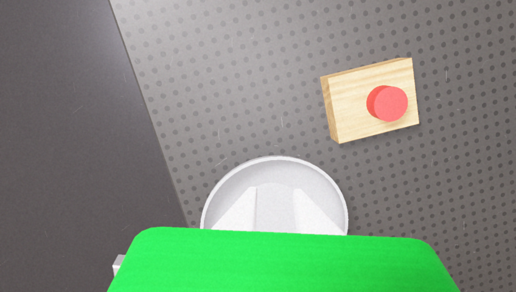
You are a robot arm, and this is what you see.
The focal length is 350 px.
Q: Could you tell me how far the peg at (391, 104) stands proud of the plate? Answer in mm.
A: 16 millimetres.
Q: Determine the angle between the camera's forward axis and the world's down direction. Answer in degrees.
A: 15 deg.
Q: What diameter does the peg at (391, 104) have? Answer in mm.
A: 29 millimetres.
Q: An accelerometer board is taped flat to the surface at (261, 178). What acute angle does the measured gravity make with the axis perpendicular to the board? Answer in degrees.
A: 24 deg.
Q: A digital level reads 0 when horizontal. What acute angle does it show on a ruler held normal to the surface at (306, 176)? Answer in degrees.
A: 53 deg.
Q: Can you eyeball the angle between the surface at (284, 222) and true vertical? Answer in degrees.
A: 90 deg.
